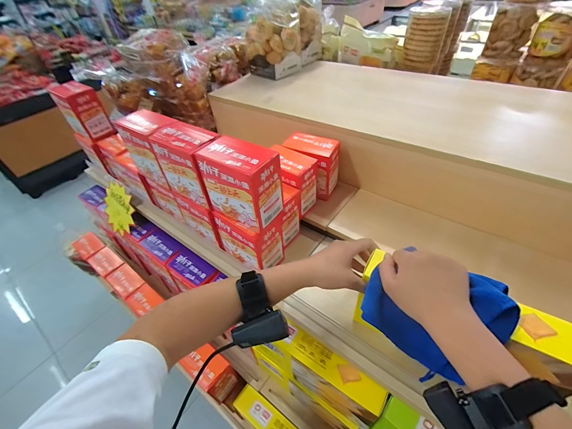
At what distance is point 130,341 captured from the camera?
30.4cm

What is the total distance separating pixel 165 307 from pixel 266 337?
0.136 m

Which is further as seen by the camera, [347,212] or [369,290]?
[347,212]

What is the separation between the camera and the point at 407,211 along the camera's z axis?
59.2cm

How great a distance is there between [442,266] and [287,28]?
81.1cm

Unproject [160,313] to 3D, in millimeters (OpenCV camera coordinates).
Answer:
(-159, 125, 342)

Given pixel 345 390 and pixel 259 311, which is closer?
pixel 259 311

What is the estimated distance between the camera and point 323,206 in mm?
653

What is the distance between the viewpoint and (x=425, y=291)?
0.315 m

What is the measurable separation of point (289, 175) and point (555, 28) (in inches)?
35.20

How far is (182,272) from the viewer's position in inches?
25.55

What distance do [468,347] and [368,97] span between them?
70.9cm

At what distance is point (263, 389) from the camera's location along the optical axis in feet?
2.205

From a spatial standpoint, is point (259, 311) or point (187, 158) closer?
point (259, 311)

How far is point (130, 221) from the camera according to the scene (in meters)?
0.776

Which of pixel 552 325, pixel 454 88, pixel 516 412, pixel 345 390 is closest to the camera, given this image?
pixel 516 412

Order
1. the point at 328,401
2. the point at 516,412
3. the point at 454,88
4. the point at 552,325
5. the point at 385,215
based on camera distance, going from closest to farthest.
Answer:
the point at 516,412 → the point at 552,325 → the point at 328,401 → the point at 385,215 → the point at 454,88

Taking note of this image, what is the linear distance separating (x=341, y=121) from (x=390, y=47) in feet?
1.112

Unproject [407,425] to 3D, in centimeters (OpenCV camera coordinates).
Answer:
(17.6, 30.5, 39.0)

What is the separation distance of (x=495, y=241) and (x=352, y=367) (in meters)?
0.370

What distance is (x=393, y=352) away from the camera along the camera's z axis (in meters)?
0.447

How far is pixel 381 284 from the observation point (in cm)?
35.3

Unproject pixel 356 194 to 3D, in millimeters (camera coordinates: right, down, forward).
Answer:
(175, -50, 672)
